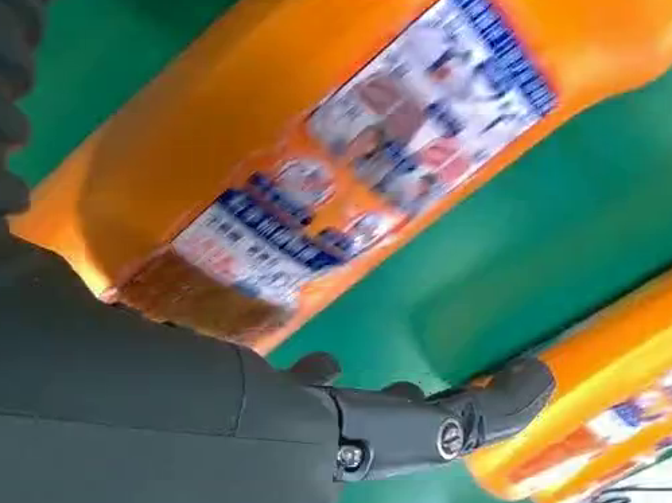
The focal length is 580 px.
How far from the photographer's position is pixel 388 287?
0.29 metres

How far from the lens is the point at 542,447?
0.33 meters

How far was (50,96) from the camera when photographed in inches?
7.05

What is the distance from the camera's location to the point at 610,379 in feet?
1.00

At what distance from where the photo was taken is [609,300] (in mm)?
350

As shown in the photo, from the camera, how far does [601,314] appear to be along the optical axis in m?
0.32

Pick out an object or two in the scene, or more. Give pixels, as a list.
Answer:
- bottle [387, 121]

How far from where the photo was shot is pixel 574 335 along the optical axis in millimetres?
323

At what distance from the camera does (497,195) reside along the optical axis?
0.25 meters
